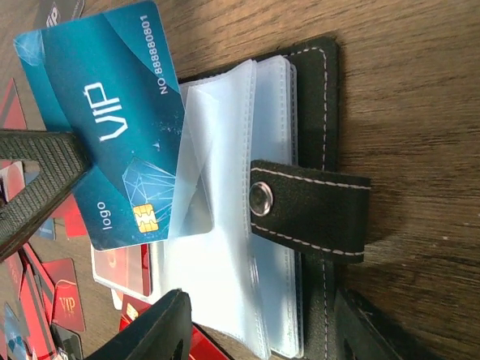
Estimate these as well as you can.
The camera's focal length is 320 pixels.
Which way should I slide the picture under the crop box to centre the blue VIP credit card at pixel <100, 70>, right or left?
=> Right.
Sorting the red card at pixel <67, 312> and the blue VIP credit card at pixel <100, 70> by pixel row counted from the top, largest first, which ends up first in the list: the blue VIP credit card at pixel <100, 70> or the red card at pixel <67, 312>?
=> The red card.
If the photo were rotated 90 degrees clockwise, which would be further right: the red card at pixel <67, 312> or the blue VIP credit card at pixel <100, 70>?
=> The blue VIP credit card.
